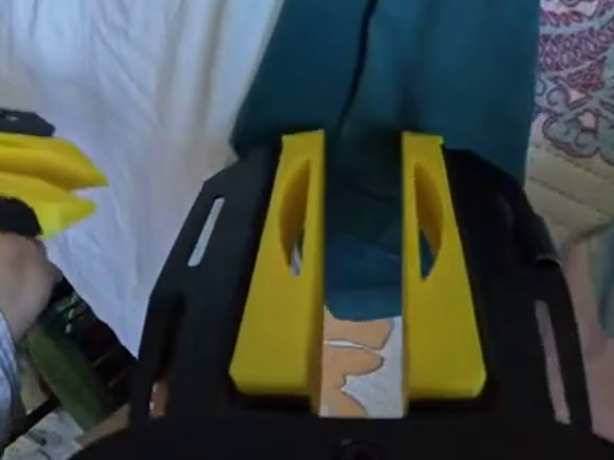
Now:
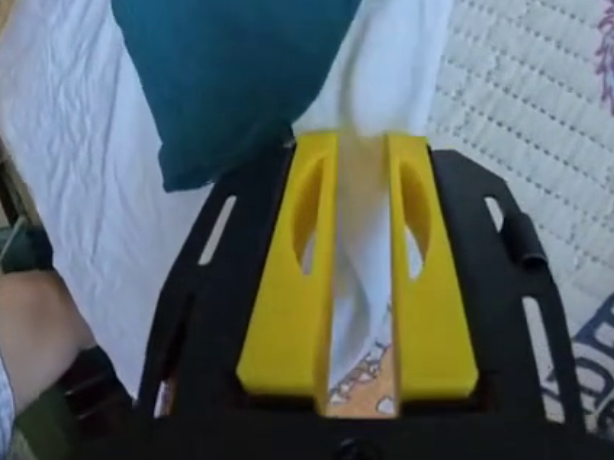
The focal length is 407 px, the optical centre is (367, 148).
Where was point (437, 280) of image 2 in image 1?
moved
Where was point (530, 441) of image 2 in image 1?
on the gripper
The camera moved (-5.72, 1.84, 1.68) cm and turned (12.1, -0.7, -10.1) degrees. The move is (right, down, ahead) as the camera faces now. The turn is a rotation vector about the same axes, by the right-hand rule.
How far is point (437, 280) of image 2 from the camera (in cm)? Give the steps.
Match in image 1: it moved, so can't triangulate
Depth ≈ 7.5 cm
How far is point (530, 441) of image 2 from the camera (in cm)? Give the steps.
Match in image 1: it moves with the camera, so can't triangulate
Depth ≈ 4.5 cm
